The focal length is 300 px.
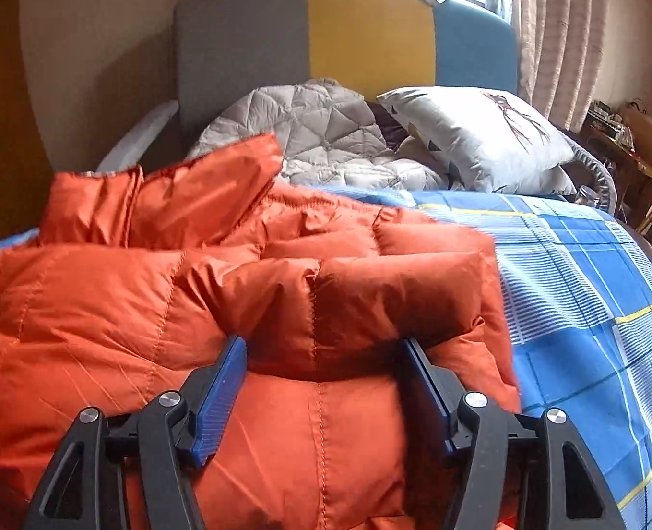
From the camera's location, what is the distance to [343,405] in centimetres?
10.3

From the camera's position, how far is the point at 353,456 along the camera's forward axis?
0.287 ft

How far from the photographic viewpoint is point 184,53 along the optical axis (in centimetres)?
57.8

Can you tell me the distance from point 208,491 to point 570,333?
243 mm

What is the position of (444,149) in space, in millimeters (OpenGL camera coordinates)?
(226, 222, -506)

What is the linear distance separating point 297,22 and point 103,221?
0.745 metres

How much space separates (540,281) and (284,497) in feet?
0.831

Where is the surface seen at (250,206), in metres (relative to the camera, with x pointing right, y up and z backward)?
(-0.055, 0.042, -0.208)

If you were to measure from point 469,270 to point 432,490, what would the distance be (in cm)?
8.7

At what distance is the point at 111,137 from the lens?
904 millimetres

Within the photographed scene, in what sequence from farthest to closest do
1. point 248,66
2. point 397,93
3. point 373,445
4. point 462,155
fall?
point 248,66 → point 397,93 → point 462,155 → point 373,445

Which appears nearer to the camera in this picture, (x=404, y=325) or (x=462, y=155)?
(x=404, y=325)

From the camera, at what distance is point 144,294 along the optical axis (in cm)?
12.0

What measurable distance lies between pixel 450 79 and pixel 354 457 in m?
0.975

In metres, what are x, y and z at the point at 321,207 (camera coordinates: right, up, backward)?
(-0.003, 0.042, -0.212)

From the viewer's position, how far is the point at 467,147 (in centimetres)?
47.3

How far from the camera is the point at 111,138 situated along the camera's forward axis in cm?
90.9

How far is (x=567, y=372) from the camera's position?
5.84 inches

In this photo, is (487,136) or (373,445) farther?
(487,136)

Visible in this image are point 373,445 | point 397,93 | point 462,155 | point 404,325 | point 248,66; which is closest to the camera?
point 373,445

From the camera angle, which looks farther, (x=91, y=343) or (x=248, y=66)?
(x=248, y=66)

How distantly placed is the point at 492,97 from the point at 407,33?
31.5cm

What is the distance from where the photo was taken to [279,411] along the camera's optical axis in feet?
0.329
